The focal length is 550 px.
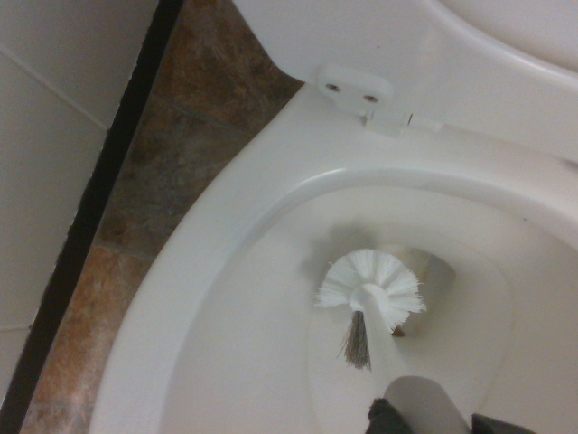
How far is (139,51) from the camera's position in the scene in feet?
2.388

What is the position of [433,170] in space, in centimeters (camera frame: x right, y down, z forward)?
(8.7, -2.4, 33.5)

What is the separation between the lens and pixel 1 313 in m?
0.568

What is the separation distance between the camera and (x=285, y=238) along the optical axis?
1.308 ft

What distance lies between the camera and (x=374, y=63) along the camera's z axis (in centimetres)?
26.0

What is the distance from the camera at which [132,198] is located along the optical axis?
2.568 ft

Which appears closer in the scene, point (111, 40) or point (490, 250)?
point (490, 250)

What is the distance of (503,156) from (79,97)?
1.510ft

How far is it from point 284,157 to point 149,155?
50.4cm

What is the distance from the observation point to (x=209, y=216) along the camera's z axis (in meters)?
0.336

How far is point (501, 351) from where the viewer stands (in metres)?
0.473

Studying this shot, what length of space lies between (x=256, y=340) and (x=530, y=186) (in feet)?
0.733

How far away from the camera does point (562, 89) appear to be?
0.753 feet

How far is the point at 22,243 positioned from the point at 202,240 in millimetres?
325

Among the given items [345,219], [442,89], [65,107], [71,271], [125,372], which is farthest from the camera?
[71,271]

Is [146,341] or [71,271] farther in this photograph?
[71,271]

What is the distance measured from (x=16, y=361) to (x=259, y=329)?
36.6 cm

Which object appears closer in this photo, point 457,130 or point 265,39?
point 265,39

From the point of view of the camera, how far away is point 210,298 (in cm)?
33.4

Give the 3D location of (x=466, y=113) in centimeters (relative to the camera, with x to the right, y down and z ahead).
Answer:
(8.7, -4.8, 27.3)

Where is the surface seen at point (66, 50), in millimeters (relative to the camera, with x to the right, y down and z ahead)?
(-224, -160, 553)

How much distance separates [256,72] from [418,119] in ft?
1.838

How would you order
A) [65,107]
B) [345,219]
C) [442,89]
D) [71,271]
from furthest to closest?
[71,271] → [65,107] → [345,219] → [442,89]
